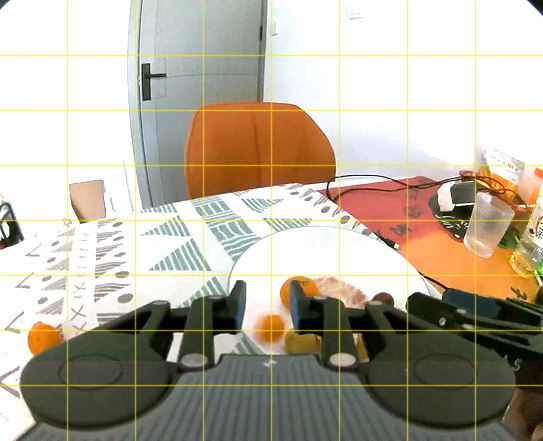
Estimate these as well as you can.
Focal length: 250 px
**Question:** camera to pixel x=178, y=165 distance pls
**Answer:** Judging by eye, pixel x=178, y=165 is 153.2 cm from the camera.

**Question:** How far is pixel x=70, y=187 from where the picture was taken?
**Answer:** Pixel x=70, y=187 is at a depth of 119.1 cm.

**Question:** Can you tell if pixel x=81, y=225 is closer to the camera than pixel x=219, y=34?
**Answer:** yes

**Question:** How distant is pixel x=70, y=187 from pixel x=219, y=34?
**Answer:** The vector from pixel x=219, y=34 to pixel x=70, y=187 has a length of 133.1 cm.

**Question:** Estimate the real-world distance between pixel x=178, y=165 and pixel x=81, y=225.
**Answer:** The actual distance between pixel x=178, y=165 and pixel x=81, y=225 is close to 125.8 cm.

